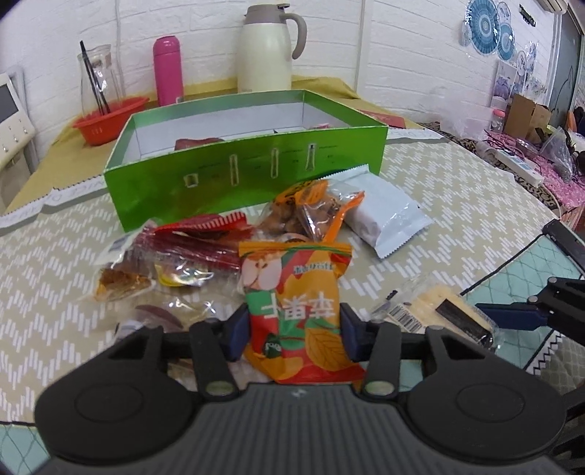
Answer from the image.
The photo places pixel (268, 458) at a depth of 39 millimeters.
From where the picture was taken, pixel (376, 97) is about 792 millimeters away.
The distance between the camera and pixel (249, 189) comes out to 243 millimeters.
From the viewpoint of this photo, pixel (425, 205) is 275 millimeters away.
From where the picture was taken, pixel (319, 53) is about 636 millimeters away.
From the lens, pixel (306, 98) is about 401 millimeters away.
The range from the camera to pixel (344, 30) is 607 millimeters.
